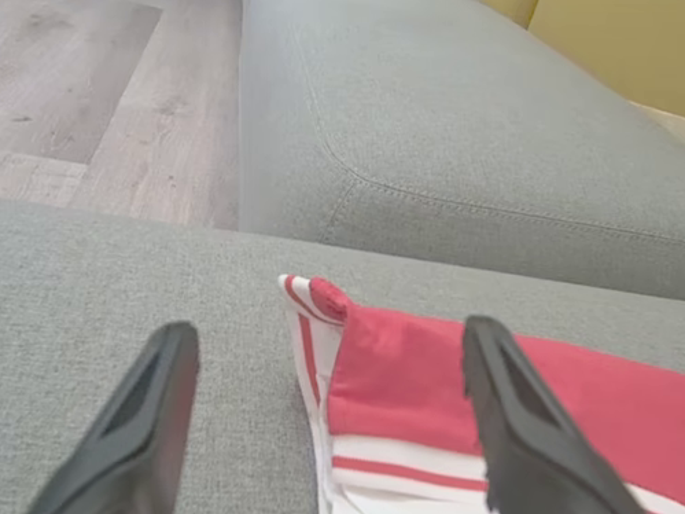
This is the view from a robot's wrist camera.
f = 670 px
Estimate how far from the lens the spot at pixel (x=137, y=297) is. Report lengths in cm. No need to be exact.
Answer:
29 centimeters
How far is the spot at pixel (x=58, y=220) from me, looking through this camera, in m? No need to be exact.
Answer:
0.34 meters
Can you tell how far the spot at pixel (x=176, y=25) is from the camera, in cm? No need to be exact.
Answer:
207 centimeters
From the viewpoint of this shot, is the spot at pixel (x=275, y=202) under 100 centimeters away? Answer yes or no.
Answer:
yes
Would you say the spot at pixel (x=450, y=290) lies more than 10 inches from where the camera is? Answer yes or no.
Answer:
yes
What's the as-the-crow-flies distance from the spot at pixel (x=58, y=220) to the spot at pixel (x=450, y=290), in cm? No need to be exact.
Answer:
21 centimeters
